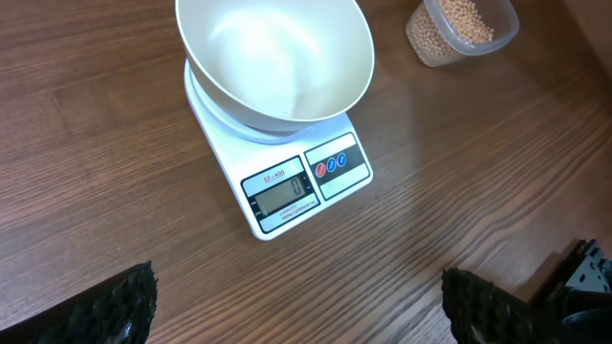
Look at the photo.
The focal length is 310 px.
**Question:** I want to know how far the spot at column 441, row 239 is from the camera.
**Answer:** about 38.4 centimeters

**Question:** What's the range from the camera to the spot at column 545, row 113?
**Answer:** about 54.4 centimeters

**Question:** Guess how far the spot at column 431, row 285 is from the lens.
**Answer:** about 36.1 centimeters

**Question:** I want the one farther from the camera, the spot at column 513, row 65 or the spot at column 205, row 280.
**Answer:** the spot at column 513, row 65

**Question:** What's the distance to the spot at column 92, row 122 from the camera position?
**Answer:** about 27.0 centimeters

